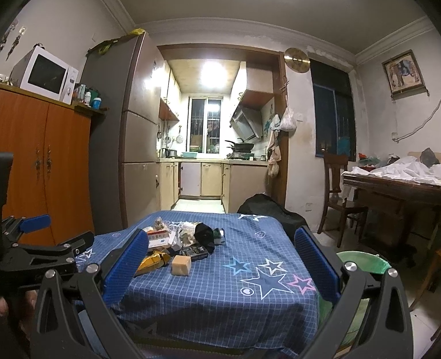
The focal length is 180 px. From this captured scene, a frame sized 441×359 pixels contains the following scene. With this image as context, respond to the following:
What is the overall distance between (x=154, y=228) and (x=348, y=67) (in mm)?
2876

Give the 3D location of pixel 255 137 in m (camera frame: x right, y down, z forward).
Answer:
(0.536, -0.645, 2.611)

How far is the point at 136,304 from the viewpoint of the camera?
0.271 m

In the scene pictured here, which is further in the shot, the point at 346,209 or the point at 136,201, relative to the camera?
the point at 346,209

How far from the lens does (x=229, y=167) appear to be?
205.3cm

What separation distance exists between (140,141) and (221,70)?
210.8 centimetres

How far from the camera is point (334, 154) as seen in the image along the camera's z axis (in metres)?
1.790

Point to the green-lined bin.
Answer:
(362, 263)

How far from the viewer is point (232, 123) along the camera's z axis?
11.679ft

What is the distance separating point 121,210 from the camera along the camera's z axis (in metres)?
1.013

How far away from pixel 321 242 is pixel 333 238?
200 millimetres

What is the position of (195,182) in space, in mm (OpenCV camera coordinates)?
(-489, 47, 3388)

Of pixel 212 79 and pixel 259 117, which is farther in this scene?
pixel 212 79

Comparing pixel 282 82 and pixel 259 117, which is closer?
pixel 282 82

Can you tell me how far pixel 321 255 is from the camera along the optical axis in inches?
3.28

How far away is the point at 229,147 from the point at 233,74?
1286mm

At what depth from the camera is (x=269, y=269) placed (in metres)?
0.378

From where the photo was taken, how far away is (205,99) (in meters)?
3.703
